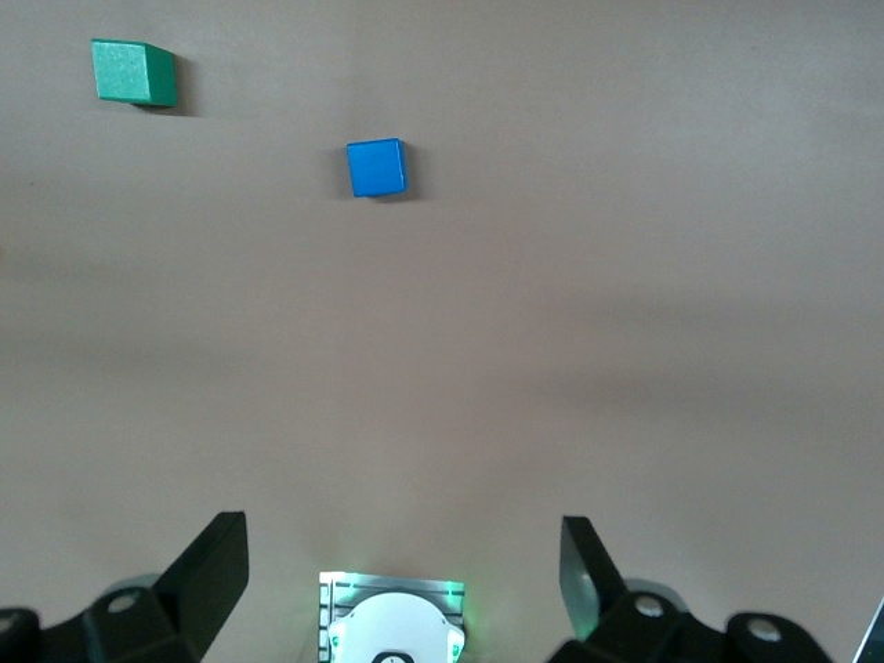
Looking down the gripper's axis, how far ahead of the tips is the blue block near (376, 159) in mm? Roughly 364 millimetres
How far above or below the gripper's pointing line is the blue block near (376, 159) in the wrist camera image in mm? Up 183 millimetres
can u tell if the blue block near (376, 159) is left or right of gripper Left
